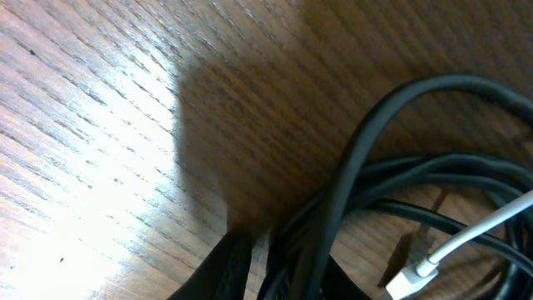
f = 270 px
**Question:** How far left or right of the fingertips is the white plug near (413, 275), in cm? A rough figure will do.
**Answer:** 5 centimetres to the right

